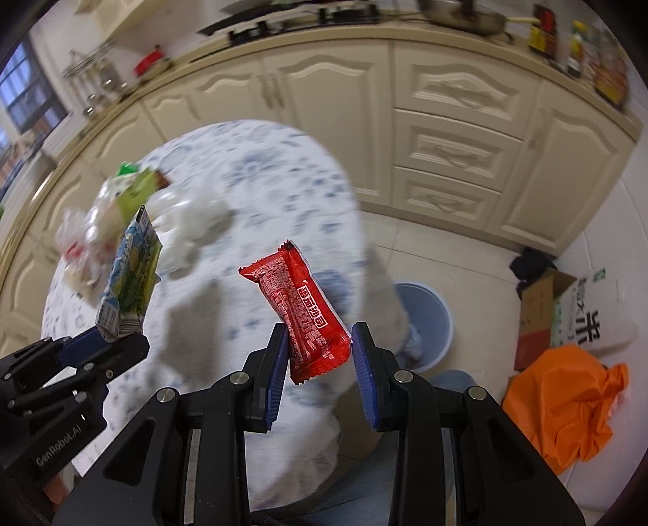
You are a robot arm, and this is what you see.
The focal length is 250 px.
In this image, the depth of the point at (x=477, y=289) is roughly 32.4 inches.
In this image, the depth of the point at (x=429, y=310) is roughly 25.6 inches.
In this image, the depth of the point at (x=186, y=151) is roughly 13.0 inches.
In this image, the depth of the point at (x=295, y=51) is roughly 20.5 inches.
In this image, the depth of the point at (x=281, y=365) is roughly 3.7 inches.
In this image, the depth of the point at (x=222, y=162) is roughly 11.0 inches.
